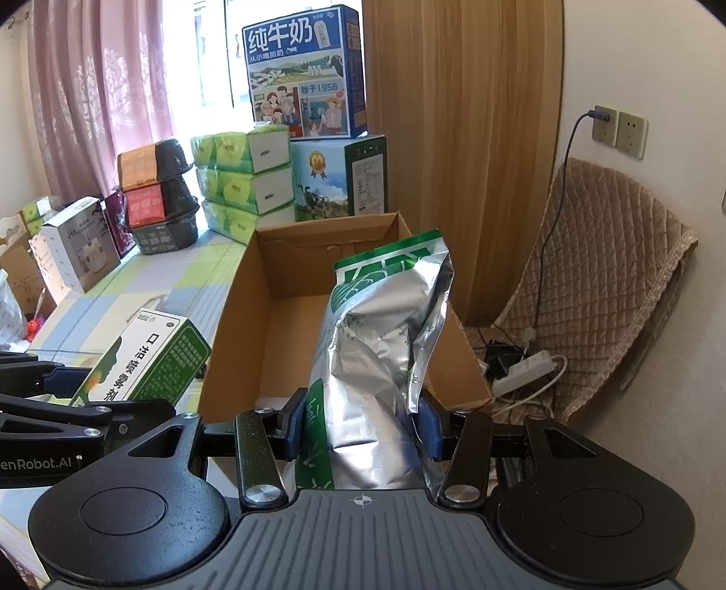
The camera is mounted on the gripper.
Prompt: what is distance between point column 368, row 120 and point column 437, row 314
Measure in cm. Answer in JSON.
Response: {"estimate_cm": 67}

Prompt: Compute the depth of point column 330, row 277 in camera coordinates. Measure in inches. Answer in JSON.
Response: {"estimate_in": 20}

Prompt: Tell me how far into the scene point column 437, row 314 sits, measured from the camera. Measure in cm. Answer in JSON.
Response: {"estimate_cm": 15}

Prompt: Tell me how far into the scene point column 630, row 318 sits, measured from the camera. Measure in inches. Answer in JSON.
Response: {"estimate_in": 18}

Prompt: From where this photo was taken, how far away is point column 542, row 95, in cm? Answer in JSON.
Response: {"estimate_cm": 62}

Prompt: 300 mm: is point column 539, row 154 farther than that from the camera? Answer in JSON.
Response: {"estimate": true}

